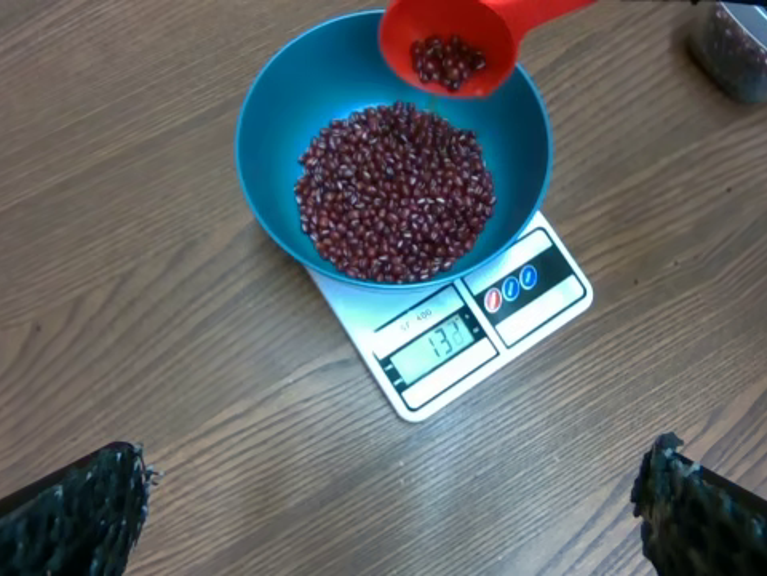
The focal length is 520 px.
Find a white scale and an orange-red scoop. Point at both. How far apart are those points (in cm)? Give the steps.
White scale: at (440, 335), depth ≈ 33.1 cm
Orange-red scoop: at (489, 23), depth ≈ 22.7 cm
Offset across the image ≈ 14.7 cm
Depth offset = 33.1 − 22.7 = 10.4 cm
Distance = √(offset across the image² + depth offset²) = √(14.7² + 10.4²) = 18.0 cm
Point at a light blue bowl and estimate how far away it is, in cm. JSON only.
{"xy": [326, 77], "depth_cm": 32.2}
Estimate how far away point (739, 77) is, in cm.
37.7
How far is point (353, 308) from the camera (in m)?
0.334
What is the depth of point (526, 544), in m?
0.313
